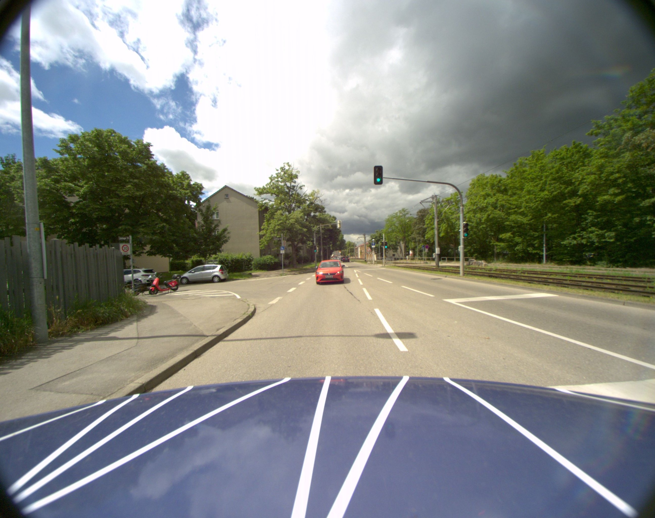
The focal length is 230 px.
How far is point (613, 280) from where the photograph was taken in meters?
12.0

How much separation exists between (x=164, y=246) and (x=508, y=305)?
87.1ft

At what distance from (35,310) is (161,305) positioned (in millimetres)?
5936

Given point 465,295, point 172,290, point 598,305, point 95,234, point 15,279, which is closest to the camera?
point 15,279

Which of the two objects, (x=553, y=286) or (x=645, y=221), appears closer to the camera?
(x=553, y=286)

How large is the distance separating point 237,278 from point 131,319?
15.9m

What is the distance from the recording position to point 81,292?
5.34 meters

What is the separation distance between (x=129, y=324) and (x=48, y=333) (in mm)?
1654

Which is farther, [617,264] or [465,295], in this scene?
[617,264]

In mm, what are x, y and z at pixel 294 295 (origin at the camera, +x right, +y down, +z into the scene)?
(-1629, 1610, 10836)

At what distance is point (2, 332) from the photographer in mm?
3599

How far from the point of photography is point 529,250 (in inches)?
1017

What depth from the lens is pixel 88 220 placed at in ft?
67.5

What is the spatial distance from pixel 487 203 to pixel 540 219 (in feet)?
26.1

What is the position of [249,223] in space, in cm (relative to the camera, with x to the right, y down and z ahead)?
(-1125, -534, 3276)

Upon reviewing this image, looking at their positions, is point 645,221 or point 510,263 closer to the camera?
point 645,221

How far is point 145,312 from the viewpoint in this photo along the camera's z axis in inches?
293

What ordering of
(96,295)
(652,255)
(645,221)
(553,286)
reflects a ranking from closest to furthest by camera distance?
(96,295) → (553,286) → (645,221) → (652,255)

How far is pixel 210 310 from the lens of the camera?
7.72m

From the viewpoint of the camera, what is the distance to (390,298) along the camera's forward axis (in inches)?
362

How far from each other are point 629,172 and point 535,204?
5.46 metres

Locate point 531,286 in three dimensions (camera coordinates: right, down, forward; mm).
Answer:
(9332, 1162, 10602)

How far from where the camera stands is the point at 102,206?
69.9 ft
